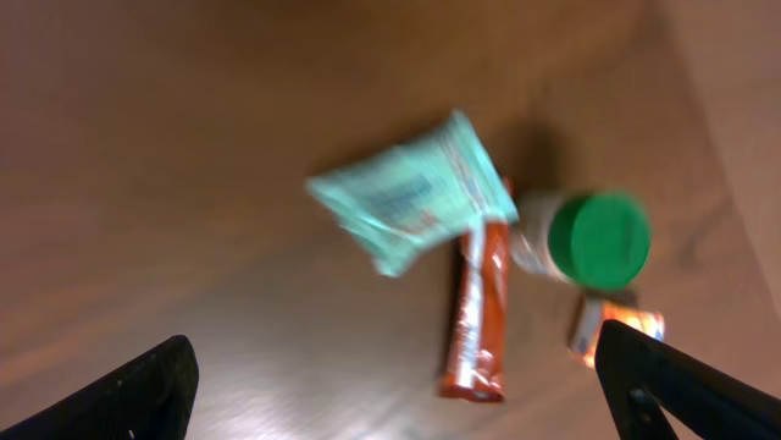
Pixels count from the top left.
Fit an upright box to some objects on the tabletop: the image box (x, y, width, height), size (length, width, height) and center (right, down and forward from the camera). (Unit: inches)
1. green-capped bottle: [510, 192, 140, 98], [2.6, 2.5, 3.4], [5.2, 0.5, 11.9] in

